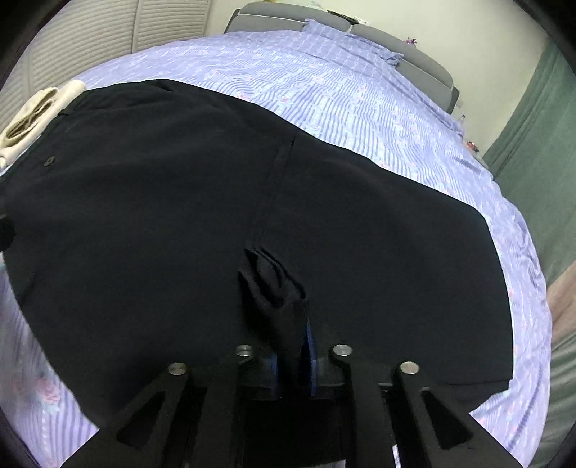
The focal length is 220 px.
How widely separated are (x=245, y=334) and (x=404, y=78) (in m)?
1.503

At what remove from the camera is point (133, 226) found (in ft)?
0.338

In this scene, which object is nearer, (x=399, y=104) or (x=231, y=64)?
(x=231, y=64)

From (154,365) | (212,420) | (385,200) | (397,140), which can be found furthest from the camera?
(397,140)

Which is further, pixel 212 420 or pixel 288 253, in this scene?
pixel 288 253

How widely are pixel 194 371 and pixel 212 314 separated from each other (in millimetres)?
36

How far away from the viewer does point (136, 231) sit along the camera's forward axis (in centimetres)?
10.3

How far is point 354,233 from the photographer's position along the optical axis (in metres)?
0.149

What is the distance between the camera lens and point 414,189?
7.64 inches

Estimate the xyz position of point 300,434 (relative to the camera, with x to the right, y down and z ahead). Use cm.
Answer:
(0.4, 8.9, 7.8)

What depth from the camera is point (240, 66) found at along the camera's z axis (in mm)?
342

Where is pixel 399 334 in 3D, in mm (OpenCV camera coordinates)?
(66, 54, 119)

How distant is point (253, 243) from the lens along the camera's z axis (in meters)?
0.128

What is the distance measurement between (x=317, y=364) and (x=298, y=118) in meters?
0.258

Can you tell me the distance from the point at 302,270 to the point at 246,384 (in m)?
0.072

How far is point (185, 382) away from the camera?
0.057 m

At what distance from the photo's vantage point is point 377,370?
0.221 ft

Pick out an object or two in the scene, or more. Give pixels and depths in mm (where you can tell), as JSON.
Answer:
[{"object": "black cloth", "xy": [273, 284], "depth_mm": 117}, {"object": "pants", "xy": [180, 216], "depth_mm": 117}, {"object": "bed", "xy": [360, 90], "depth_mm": 438}, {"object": "green curtain", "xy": [532, 151]}]
